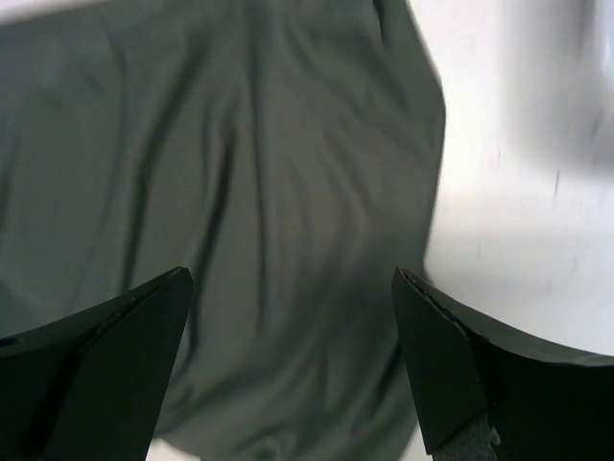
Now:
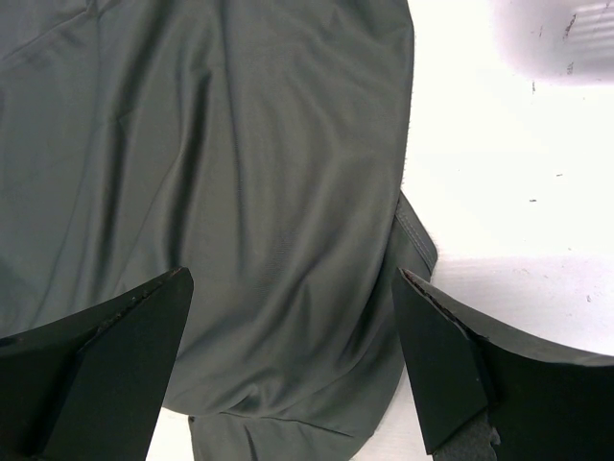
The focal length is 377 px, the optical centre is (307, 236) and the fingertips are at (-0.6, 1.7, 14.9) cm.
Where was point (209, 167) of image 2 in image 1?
[233, 227]
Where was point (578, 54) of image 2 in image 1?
[602, 151]
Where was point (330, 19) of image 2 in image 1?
[363, 96]
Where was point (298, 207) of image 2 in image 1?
[321, 272]
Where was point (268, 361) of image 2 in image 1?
[283, 416]
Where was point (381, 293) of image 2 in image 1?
[400, 359]
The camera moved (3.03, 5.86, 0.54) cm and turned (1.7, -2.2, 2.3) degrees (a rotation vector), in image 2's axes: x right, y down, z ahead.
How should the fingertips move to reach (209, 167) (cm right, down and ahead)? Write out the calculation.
Same point in image 1: (233, 227)
Lens distortion: small
With the camera's turn undone = (233, 227) rotated by (-1.7, 2.2, -2.3) degrees = (248, 241)
Parallax in y = 241 - 167 = 74 px
Pixels from centre = 241 - 236 = 5 px
Depth = (focal length * move down - pixels from centre * move ahead) / parallax = (377 * 5.86 - 5 * 0.54) / 74 = (2209.22 - 2.7) / 74 = 2206.52 / 74 = 29.8 cm
Right of the camera = (x - centre x) * depth / focal length = (209 - 307) * 29.8 / 377 = -7.7 cm
Down from the camera = (y - centre y) * depth / focal length = (167 - 236) * 29.8 / 377 = -5.5 cm
Offset = (right, down, depth) - fingertips = (-7.7, -5.5, 29.8) - (-0.6, 1.7, 14.9) = (-7.1, -7.2, 14.9) cm
Is that point where the fingertips would close? no
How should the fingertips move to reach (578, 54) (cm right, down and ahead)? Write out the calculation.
Same point in image 1: (602, 151)
Lens distortion: small
With the camera's turn undone = (602, 151) rotated by (-1.7, 2.2, -2.3) degrees = (620, 148)
Parallax in y = 148 - 54 = 94 px
Pixels from centre = 148 - 236 = -88 px
Depth = (focal length * move down - pixels from centre * move ahead) / parallax = (377 * 5.86 - (-88) * 0.54) / 94 = (2209.22 - (-47.52)) / 94 = 2256.74 / 94 = 24.0 cm
Right of the camera ~ 17.5 cm
Down from the camera ~ -11.7 cm
Offset = (right, down, depth) - fingertips = (17.5, -11.7, 24.0) - (-0.6, 1.7, 14.9) = (18.1, -13.4, 9.1) cm
Is that point where the fingertips would close? no
